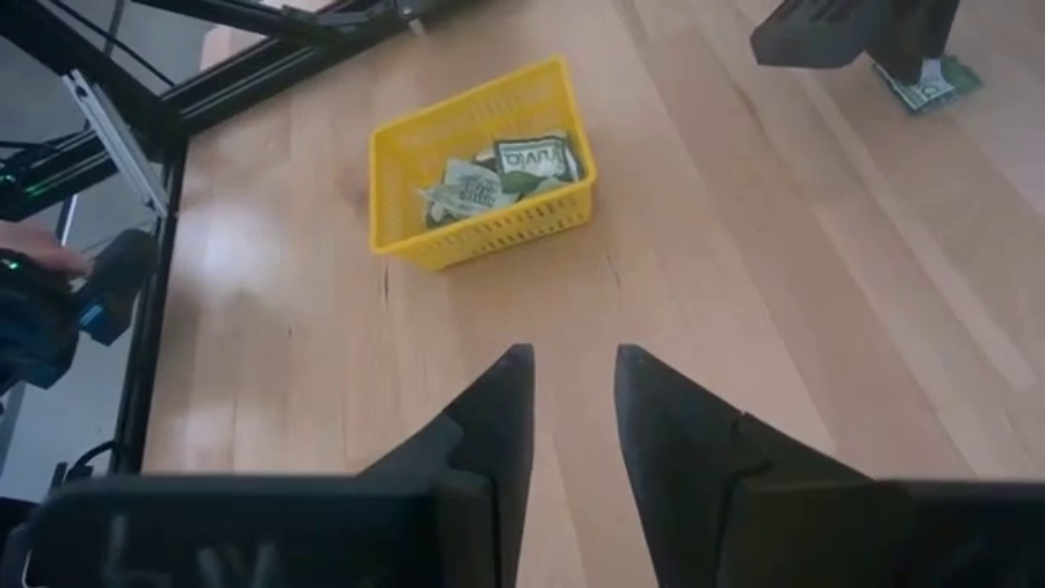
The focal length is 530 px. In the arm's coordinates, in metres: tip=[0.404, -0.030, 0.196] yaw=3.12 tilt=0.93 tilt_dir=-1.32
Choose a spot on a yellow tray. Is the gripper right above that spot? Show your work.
Yellow tray: at (520, 106)
Where the gripper would land: (673, 511)
Offset right in the picture ≈ -0.068 m
Offset up in the picture ≈ 0.272 m
Picture right, in the arm's axes = (cos(yaw), sin(yaw)) = (cos(3.12), sin(3.12)) = (-1.000, 0.022)
Picture up, in the arm's axes = (-sin(yaw), cos(yaw)) = (-0.022, -1.000)
Move = offset right · picture right + offset up · picture up = -0.068 · (-1.000, 0.022) + 0.272 · (-0.022, -1.000) = (0.062, -0.273) m
New position = tip + move = (0.404, -0.030) + (0.062, -0.273) = (0.466, -0.303) m
Length of the move = √(0.062² + (-0.273)²) = 0.280 m
Lined up (within 0.02 m)? 0.280 ≥ 0.02, so no
